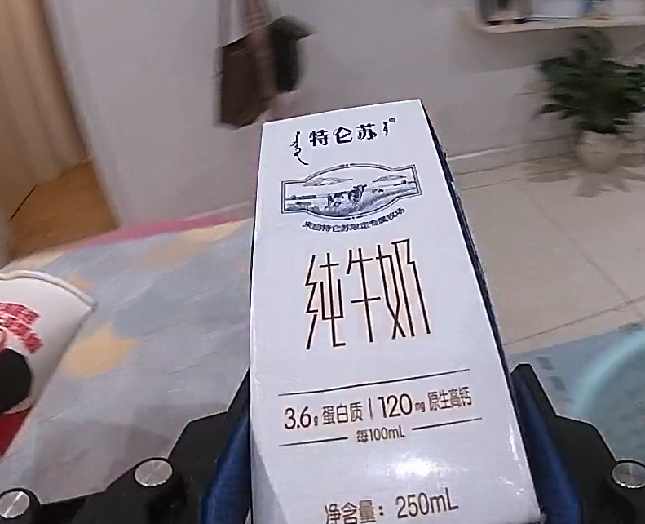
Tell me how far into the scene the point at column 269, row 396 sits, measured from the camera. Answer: Around 0.10 metres.
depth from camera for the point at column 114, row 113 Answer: I'd say 1.61 metres.
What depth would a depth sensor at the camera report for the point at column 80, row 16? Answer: Approximately 1.41 metres.
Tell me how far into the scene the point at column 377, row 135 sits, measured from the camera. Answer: The point at column 377, row 135 sits about 0.14 metres away.
